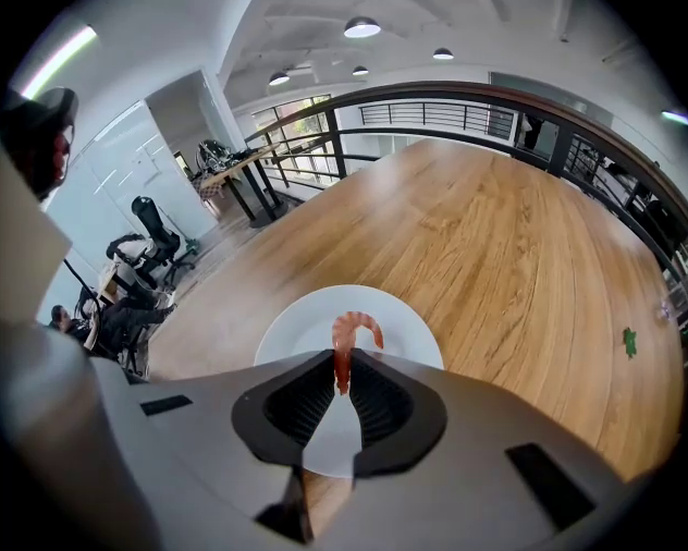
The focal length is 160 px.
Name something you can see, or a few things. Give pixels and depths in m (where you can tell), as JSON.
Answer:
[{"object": "plate", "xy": [413, 338], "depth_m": 0.121}, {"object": "dark railing", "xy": [451, 100]}, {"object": "shrimp", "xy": [351, 330]}]

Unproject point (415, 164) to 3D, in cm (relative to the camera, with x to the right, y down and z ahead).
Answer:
(16.9, -26.1, 32.7)

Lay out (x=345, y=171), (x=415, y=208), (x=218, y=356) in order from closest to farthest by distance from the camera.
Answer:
(x=218, y=356) → (x=415, y=208) → (x=345, y=171)

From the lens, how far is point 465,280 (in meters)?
0.143

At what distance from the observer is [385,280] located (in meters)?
0.166

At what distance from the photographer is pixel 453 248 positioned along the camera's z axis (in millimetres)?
168

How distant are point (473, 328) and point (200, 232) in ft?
10.382

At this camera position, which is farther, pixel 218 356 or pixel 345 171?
pixel 345 171

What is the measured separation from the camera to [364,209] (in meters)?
0.250

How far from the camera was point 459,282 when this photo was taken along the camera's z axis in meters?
0.143

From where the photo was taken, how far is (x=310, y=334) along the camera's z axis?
0.150 meters

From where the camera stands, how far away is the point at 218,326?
177 mm

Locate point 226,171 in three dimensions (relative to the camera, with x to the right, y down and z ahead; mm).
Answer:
(-1048, -925, 1133)

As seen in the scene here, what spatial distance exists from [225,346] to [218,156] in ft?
6.539

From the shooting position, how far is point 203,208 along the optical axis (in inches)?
76.85

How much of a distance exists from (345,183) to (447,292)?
0.299 metres

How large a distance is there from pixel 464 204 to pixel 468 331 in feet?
0.665

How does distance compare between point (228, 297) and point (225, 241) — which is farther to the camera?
point (225, 241)
